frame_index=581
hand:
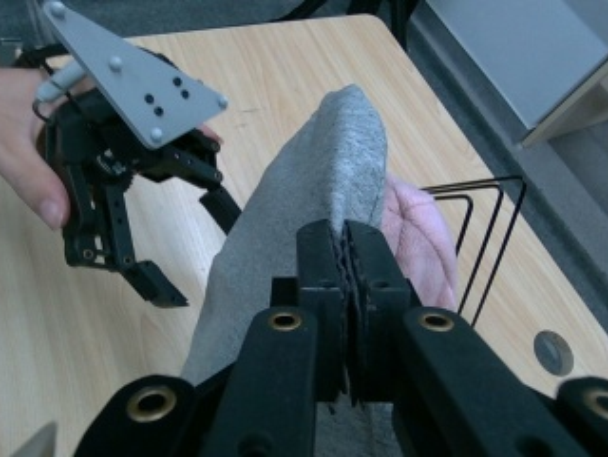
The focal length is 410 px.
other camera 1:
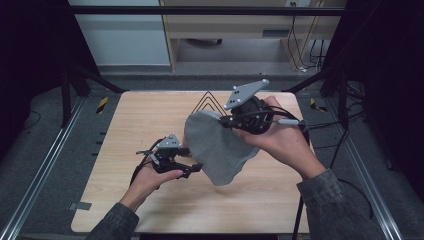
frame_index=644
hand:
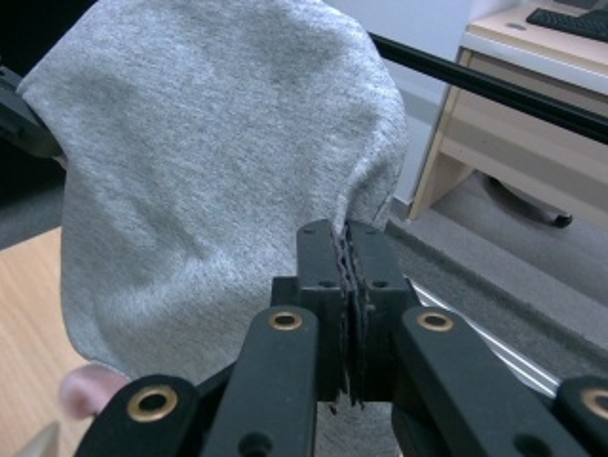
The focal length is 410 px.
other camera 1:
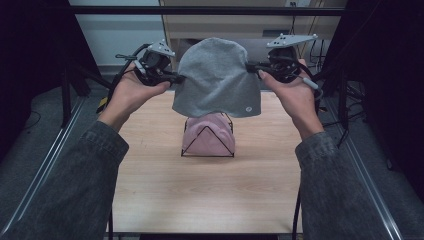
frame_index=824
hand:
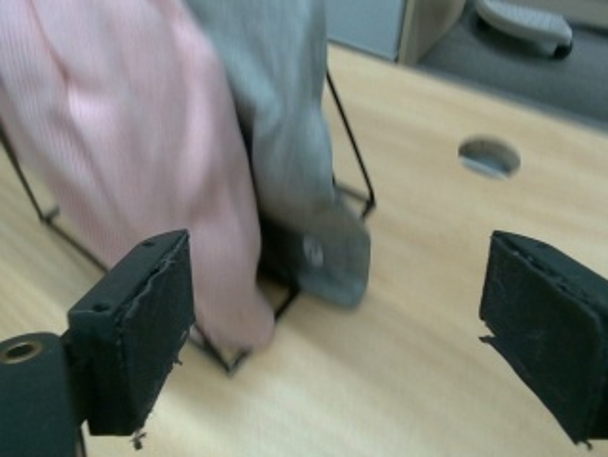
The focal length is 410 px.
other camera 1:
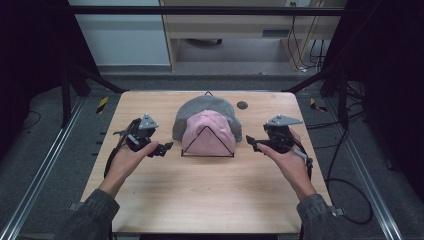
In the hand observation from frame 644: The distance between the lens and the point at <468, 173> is 188.8 centimeters.
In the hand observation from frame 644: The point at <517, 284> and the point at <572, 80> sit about 68.2 centimeters from each other.
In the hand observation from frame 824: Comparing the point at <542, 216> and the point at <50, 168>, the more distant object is the point at <542, 216>.
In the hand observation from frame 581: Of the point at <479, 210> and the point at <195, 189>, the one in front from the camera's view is the point at <195, 189>.
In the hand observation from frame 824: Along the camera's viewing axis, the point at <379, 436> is 20.7 centimeters out.
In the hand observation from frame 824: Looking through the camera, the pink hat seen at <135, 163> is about 15.2 centimeters away.
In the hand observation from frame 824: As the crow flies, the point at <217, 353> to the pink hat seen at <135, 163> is 12.6 centimeters.
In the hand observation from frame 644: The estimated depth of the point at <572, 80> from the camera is 105.9 centimeters.
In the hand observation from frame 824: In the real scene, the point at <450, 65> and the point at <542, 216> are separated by 142.1 centimeters, point to point.
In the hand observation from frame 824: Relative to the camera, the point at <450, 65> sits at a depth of 153.5 centimeters.
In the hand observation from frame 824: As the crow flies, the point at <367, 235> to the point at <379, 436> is 10.3 centimeters.
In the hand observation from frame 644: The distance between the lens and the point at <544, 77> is 110.9 centimeters.
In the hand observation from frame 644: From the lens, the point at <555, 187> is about 123.1 centimeters away.
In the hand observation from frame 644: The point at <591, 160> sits 113.7 centimeters from the camera.
